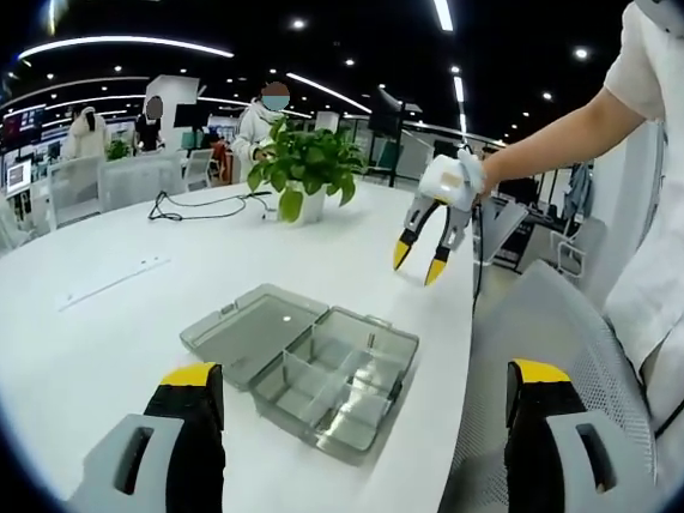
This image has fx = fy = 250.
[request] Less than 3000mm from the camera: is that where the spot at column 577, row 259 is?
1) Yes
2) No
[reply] 1) Yes
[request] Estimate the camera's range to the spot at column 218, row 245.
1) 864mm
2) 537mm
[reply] 2) 537mm
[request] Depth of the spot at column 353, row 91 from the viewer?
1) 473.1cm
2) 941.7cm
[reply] 1) 473.1cm
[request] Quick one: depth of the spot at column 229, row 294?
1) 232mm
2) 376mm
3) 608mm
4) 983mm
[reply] 2) 376mm
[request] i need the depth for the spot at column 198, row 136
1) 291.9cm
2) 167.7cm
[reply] 1) 291.9cm
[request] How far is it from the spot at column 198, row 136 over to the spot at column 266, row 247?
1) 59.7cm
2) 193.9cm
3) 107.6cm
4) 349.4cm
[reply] 4) 349.4cm
